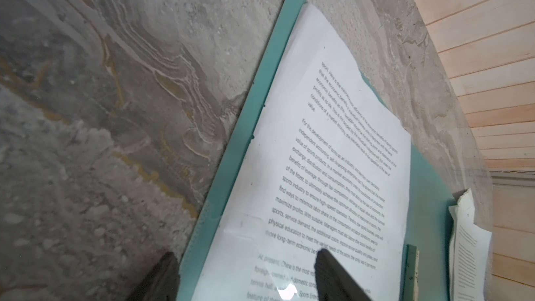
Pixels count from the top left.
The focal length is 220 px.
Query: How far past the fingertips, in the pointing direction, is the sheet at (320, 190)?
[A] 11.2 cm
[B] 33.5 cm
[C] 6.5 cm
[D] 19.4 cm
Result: C
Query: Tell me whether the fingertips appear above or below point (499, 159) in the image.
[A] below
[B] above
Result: A
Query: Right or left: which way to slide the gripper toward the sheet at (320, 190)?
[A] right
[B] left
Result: A
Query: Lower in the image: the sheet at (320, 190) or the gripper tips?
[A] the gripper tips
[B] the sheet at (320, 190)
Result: A
